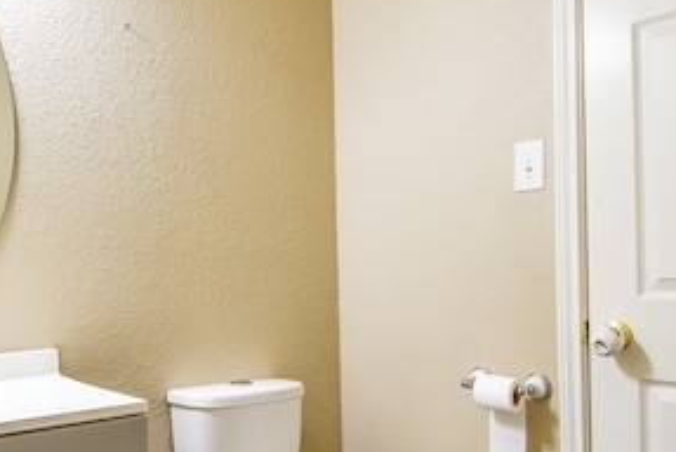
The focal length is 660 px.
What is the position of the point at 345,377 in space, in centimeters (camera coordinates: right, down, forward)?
(1, 49, 209)

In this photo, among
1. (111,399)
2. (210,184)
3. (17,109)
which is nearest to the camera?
(111,399)

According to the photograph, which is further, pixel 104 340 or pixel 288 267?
pixel 288 267

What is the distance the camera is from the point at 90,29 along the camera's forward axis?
5.31ft

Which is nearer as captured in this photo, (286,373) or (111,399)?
(111,399)

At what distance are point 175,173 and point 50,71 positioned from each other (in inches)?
15.8

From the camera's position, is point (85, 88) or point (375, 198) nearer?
point (85, 88)

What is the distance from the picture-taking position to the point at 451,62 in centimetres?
186

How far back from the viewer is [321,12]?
217 centimetres

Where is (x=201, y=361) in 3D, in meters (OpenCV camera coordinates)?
(-0.38, 0.38, 1.75)

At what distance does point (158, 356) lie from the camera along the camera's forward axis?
166 cm

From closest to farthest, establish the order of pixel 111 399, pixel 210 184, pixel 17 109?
pixel 111 399 → pixel 17 109 → pixel 210 184

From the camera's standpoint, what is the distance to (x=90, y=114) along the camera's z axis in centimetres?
160

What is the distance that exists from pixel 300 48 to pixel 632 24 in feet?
3.03

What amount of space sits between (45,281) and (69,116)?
41 centimetres

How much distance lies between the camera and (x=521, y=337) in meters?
1.68

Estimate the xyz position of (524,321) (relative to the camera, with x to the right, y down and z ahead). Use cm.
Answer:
(45, 24, 168)

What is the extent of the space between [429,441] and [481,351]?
12.3 inches

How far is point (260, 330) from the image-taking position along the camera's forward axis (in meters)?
1.90

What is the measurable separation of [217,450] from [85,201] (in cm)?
70

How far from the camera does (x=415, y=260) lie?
75.1 inches

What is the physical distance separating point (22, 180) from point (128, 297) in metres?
0.39

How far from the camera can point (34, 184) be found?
1479 mm
